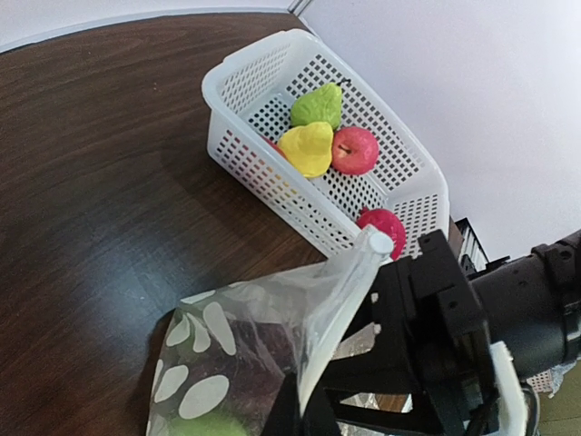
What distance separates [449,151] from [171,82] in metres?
0.622

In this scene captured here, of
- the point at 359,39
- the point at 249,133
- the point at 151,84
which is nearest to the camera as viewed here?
the point at 249,133

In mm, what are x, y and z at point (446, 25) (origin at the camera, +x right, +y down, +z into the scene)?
(324, -440, 515)

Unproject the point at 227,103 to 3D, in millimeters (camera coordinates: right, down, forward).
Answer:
(-79, -139, 316)

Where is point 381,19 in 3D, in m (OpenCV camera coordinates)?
(0.194, -0.482, 0.579)

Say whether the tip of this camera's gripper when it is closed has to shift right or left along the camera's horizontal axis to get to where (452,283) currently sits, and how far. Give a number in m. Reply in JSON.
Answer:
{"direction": "right", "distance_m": 0.057}

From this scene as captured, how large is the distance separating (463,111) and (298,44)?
1.424ft

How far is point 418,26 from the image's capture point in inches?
21.55

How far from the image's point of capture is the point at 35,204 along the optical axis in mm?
208

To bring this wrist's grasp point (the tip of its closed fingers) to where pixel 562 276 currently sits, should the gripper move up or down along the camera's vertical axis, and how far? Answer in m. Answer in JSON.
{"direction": "up", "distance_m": 0.033}

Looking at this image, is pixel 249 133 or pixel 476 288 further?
pixel 249 133

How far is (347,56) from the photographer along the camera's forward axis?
0.670 metres

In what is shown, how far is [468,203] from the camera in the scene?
704 millimetres

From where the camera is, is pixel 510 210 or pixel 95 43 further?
pixel 510 210

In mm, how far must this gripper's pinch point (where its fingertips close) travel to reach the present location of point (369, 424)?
75

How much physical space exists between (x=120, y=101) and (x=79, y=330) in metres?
0.251

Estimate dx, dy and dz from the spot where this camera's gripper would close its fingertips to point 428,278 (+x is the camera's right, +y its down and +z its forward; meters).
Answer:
(0.052, -0.032, 0.023)

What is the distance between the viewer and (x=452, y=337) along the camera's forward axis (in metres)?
0.093

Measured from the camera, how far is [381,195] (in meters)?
0.514

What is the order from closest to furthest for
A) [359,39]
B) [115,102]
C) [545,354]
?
[545,354]
[115,102]
[359,39]

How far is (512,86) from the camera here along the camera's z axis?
1.651 feet

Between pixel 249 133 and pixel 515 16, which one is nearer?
pixel 249 133

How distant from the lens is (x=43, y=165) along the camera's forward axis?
0.221 m

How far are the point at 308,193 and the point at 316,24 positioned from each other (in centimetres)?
62.4

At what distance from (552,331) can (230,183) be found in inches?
12.93

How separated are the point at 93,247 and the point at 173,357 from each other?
121 mm

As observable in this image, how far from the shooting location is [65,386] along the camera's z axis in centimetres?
17.6
